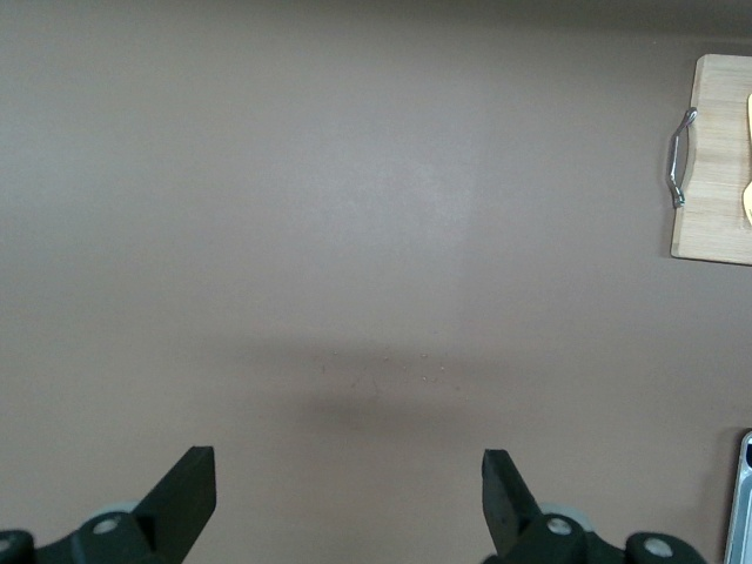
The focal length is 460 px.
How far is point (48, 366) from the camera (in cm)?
59.3
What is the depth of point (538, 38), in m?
0.54
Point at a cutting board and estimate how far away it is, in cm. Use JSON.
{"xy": [711, 226], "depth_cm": 54.0}
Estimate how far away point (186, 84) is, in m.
0.56
